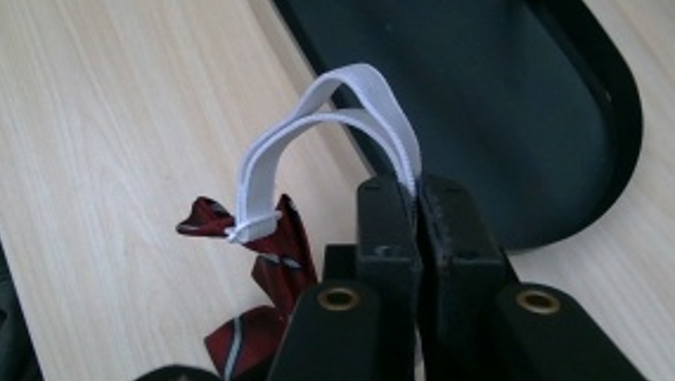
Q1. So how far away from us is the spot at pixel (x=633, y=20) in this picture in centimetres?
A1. 31.9

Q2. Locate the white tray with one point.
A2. not in this picture

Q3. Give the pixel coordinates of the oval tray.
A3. (x=448, y=24)

